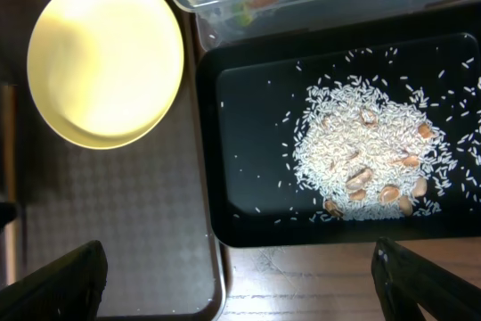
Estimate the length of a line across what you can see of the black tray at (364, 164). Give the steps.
Real size ≈ 19.1 cm
Opposite edges: (357, 25), (368, 240)
Apparent size = √((368 - 357)² + (240 - 25)²) = 215 px
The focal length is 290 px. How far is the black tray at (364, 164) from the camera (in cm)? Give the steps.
Depth = focal length · real size / apparent size = 290 · 19.1 / 215 = 25.8 cm
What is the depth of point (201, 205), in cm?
31.1
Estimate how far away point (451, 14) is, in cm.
23.8
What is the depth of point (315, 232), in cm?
27.8
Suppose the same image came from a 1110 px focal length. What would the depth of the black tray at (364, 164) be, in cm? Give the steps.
Depth = focal length · real size / apparent size = 1110 · 19.1 / 215 = 98.6 cm
